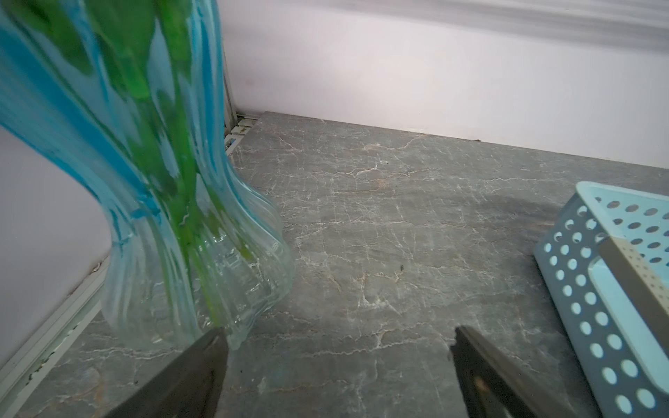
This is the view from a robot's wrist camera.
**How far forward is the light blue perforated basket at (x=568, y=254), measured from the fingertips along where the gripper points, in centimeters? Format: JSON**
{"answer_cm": 10.3}

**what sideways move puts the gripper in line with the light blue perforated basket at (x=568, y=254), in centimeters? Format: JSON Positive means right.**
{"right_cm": 20.1}

